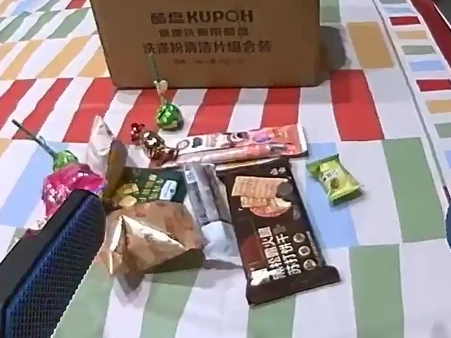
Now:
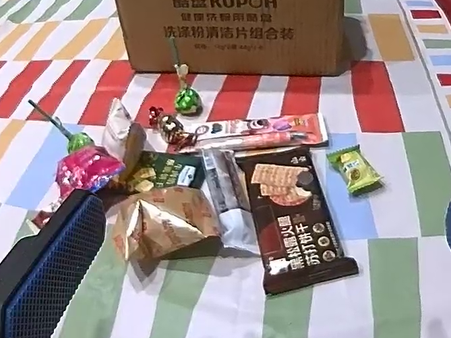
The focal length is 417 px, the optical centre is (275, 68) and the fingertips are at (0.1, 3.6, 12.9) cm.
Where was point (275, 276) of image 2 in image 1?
[257, 286]
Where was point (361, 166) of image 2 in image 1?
[340, 175]
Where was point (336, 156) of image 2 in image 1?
[316, 166]
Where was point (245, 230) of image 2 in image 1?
[227, 242]
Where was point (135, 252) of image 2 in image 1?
[119, 266]
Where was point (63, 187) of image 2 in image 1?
[49, 204]
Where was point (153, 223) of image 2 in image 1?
[136, 238]
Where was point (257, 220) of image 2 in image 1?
[239, 232]
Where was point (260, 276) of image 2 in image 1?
[243, 287]
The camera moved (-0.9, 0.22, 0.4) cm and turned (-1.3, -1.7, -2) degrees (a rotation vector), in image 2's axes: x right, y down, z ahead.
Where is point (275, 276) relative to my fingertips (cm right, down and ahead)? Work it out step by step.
Match in image 1: (257, 286)
Lens distortion: too large to triangulate
Estimated depth ≈ 23.8 cm
Right of the camera ≈ 0.0 cm
Down from the camera ≈ 13.0 cm
Offset = (right, down, depth) - fingertips = (0.0, 13.0, 23.8) - (0.1, 3.6, 12.9) = (-0.1, 9.4, 10.9) cm
Would closing now pinch that exact spot? no
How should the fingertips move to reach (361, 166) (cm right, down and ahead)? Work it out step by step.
Match in image 1: (340, 175)
Lens distortion: too large to triangulate
Estimated depth ≈ 31.1 cm
Right of the camera ≈ 6.6 cm
Down from the camera ≈ 7.6 cm
Offset = (right, down, depth) - fingertips = (6.6, 7.6, 31.1) - (0.1, 3.6, 12.9) = (6.5, 4.0, 18.2) cm
Would closing now pinch that exact spot? no
